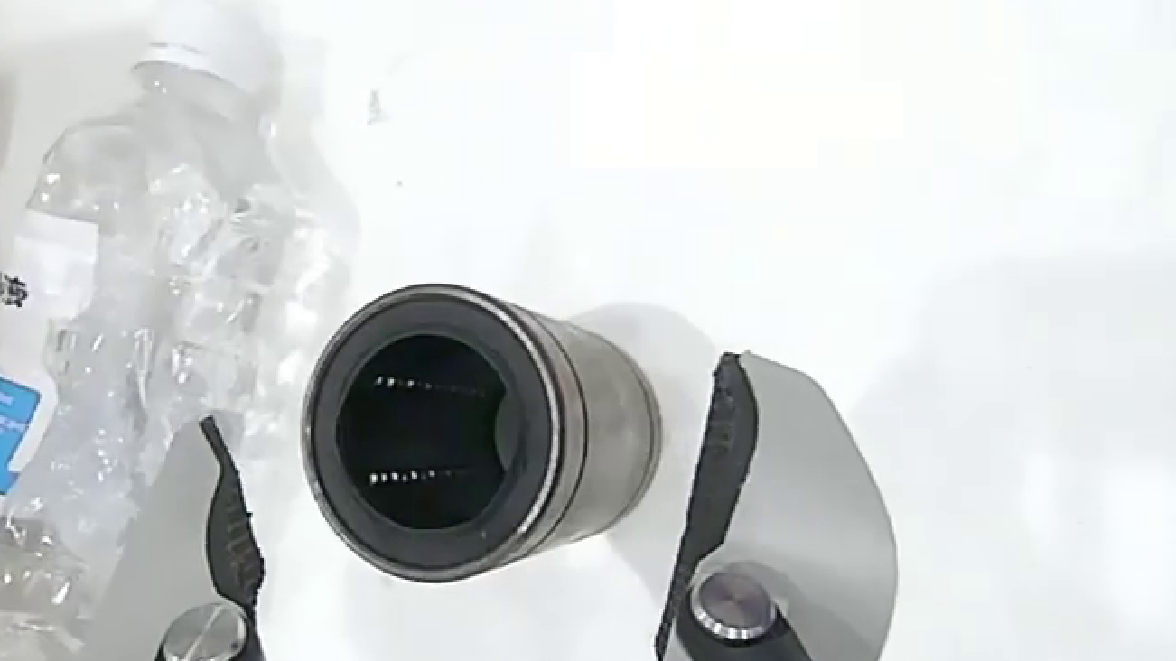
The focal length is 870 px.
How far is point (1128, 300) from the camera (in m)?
0.17
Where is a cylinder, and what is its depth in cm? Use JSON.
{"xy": [420, 391], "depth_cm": 17.4}
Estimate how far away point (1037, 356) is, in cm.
17.3
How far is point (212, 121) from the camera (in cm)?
22.6
